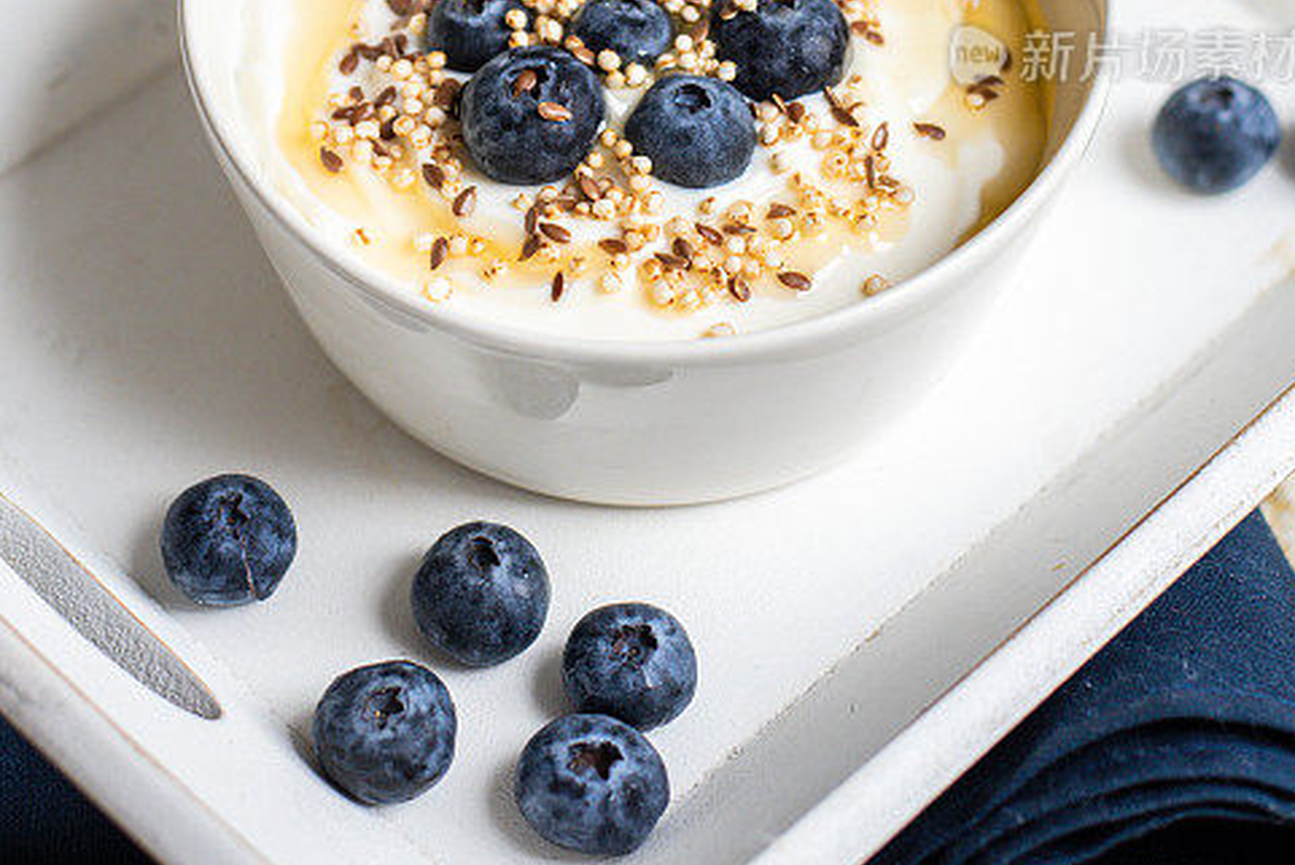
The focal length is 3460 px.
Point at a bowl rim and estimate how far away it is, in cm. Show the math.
Pixel: (655, 348)
Opposite edges: (179, 9), (1083, 138)
Size in pixels = √((1083 − 179)² + (138 − 9)²) = 913 px
Actual size ≈ 10.7 cm
Distance from the camera = focal length × actual size ÷ size in pixels = 3460 × 10.7 ÷ 913 = 40.5 cm
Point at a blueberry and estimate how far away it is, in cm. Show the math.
Pixel: (590, 785)
Opposite edges: (523, 753), (658, 815)
Size in pixels = √((658 − 523)² + (815 − 753)²) = 149 px
Actual size ≈ 1.7 cm
Distance from the camera = focal length × actual size ÷ size in pixels = 3460 × 1.7 ÷ 149 = 39.5 cm
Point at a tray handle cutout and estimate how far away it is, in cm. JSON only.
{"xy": [76, 594], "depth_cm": 43.3}
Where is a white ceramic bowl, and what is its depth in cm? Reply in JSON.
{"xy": [593, 378], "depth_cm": 40.7}
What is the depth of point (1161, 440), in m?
0.450
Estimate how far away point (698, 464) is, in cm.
42.9
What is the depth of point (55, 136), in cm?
49.6
